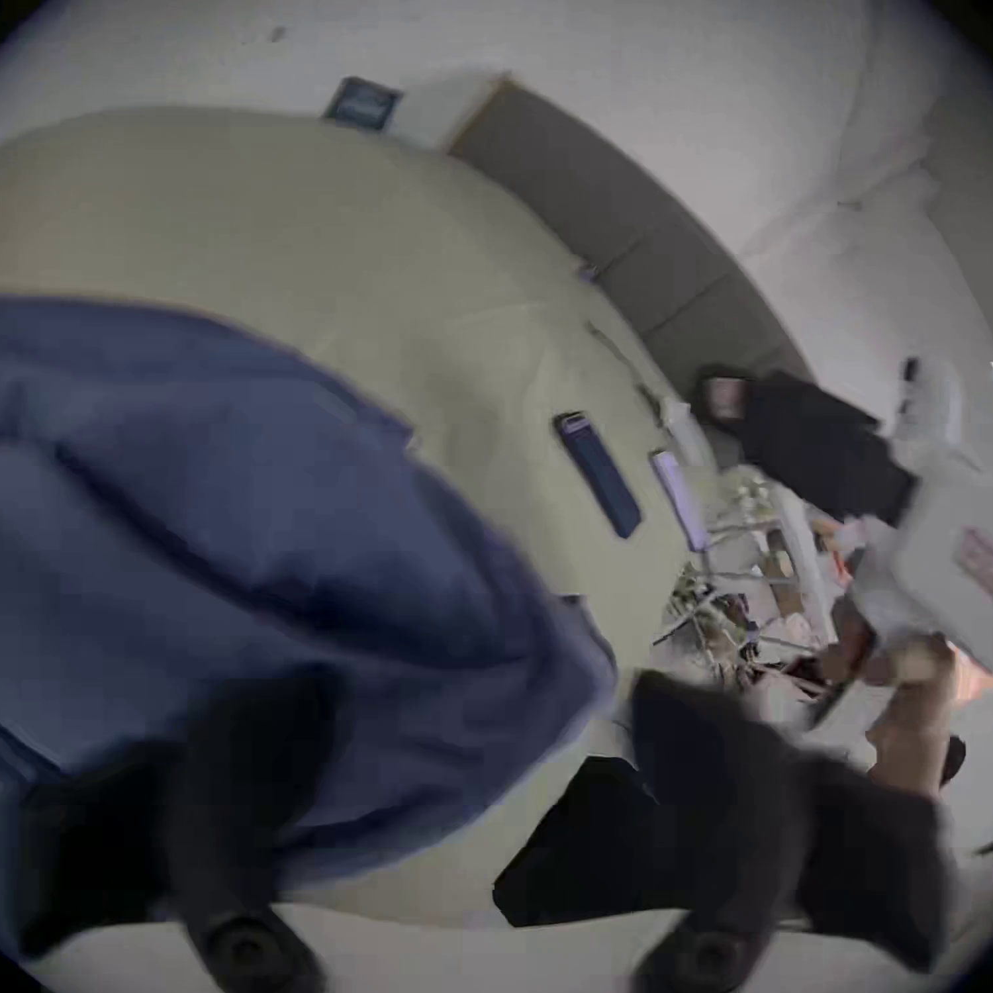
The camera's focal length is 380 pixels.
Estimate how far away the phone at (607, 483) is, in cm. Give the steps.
Actual span ≈ 13.9 cm
Opposite edges: (565, 413), (634, 529)
Apparent span = √((634 − 565)² + (529 − 413)²) = 135 px
Depth = focal length × actual span / apparent span = 380 × 13.9 / 135 = 39.1 cm
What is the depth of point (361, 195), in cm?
32.5
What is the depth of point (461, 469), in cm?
25.6
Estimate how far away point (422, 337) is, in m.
0.284
